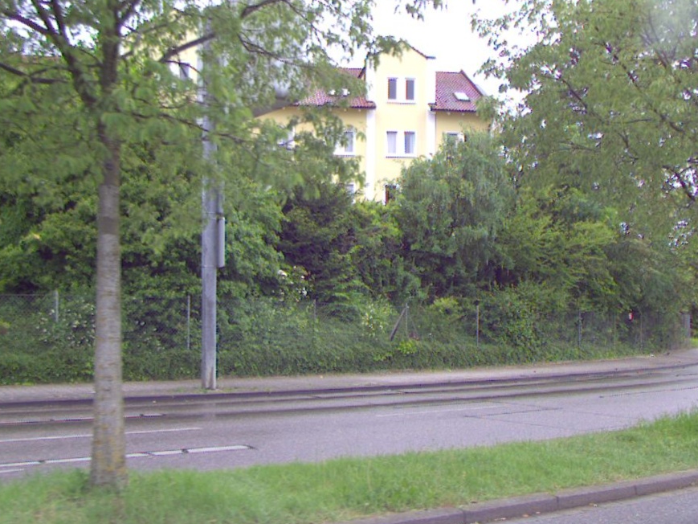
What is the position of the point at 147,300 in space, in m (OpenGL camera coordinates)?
(-4.22, -0.78, -16.37)

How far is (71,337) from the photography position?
1550cm

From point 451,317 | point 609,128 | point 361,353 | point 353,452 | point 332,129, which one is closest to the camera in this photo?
point 332,129

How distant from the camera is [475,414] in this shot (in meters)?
11.7

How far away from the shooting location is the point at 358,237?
21.9m

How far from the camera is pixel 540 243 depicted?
2656 centimetres

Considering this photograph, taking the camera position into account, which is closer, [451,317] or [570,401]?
[570,401]

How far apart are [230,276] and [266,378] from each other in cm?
257

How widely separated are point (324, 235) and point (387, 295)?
3.15m

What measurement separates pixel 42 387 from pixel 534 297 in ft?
52.1

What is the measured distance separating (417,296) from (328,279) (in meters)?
4.41

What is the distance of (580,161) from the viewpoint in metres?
8.75

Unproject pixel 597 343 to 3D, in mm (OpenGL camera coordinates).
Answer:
(8865, -2826, -28625)

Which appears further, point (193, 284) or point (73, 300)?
point (193, 284)

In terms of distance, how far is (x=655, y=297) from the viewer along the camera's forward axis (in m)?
31.5

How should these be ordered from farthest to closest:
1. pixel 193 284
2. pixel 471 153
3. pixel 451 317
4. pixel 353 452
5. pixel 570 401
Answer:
pixel 471 153
pixel 451 317
pixel 193 284
pixel 570 401
pixel 353 452

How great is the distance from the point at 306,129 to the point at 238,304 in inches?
453

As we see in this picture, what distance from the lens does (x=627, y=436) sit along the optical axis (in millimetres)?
8862

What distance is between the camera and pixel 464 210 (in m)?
24.1

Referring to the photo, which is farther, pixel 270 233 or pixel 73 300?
pixel 270 233

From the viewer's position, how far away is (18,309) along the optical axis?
16266mm

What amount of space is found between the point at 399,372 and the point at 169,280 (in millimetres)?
5787

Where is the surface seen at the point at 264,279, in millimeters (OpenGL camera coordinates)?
(-2206, -440, -20528)
